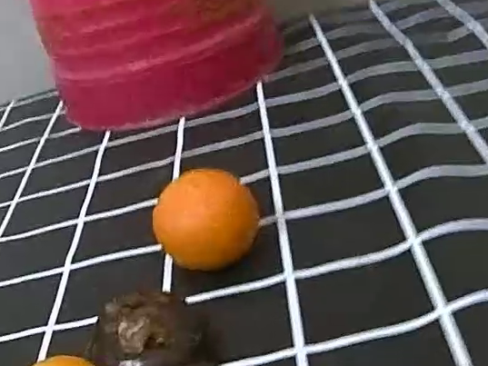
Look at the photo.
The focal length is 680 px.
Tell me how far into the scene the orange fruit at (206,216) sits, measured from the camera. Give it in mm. 233 mm
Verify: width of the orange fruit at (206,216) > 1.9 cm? yes
